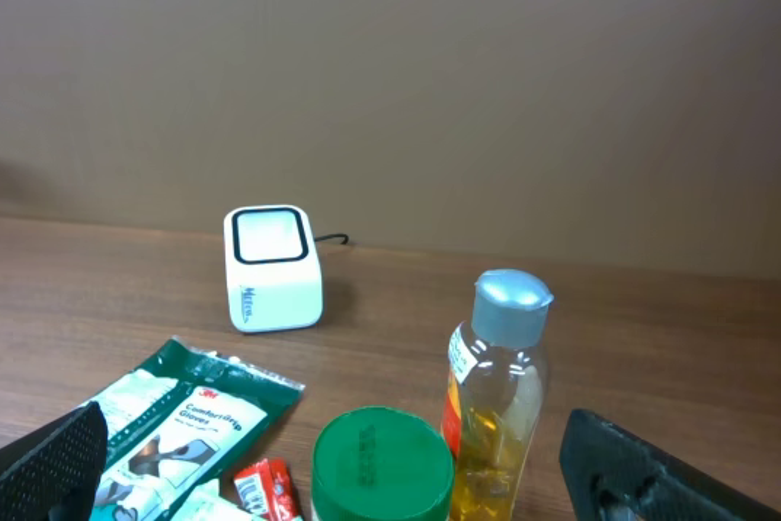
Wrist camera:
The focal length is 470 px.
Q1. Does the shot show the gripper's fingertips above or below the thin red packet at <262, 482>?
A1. In the shot, the gripper's fingertips are above the thin red packet at <262, 482>.

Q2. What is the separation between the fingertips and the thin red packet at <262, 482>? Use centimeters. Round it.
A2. It measures 23 centimeters.

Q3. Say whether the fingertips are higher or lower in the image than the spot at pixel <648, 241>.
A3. In the image, the fingertips appear lower than the spot at pixel <648, 241>.

